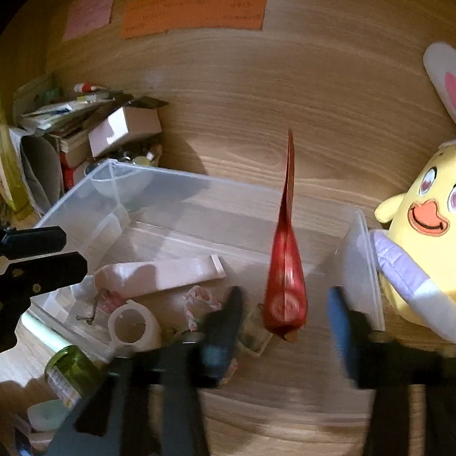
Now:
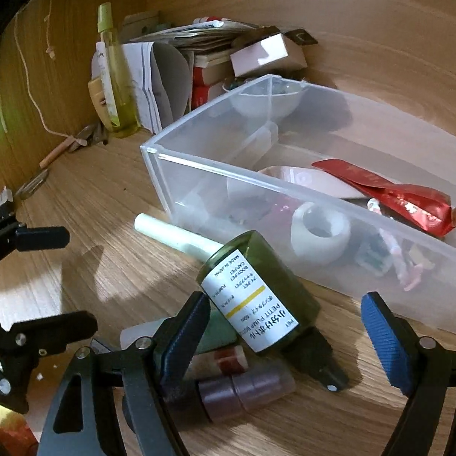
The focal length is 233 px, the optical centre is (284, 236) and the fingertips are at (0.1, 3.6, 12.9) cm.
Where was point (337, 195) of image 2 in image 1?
[161, 287]
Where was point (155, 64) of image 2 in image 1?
[25, 157]
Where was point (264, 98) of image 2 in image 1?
[110, 183]
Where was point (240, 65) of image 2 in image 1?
[95, 145]
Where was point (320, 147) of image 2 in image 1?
[169, 221]
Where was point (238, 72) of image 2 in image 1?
[94, 153]
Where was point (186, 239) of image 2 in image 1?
[48, 338]
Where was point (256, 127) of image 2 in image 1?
[109, 210]
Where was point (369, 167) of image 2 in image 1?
[213, 237]
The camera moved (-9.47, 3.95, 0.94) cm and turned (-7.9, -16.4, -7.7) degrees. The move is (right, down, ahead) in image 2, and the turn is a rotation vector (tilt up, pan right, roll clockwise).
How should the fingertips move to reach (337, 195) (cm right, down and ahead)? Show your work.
In image 1: (161, 287)
Lens distortion: too large to triangulate
Depth by eye ≈ 18.5 cm
Right of the camera ≈ 4.3 cm
Down from the camera ≈ -3.4 cm
From the fingertips = (right, down, depth) - fingertips = (4.3, -3.4, 18.5) - (0.1, 3.6, 12.9) = (4.2, -7.0, 5.6) cm
Between the fingers? no
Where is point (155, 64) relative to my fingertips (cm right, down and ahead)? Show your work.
In image 1: (25, 157)
Lens distortion: too large to triangulate
Depth by eye ≈ 17.0 cm
Right of the camera ≈ -13.9 cm
Down from the camera ≈ -18.5 cm
From the fingertips = (right, down, depth) - fingertips = (-13.9, -18.5, 17.0) - (0.1, 3.6, 12.9) = (-14.0, -22.1, 4.1) cm
Between the fingers? no
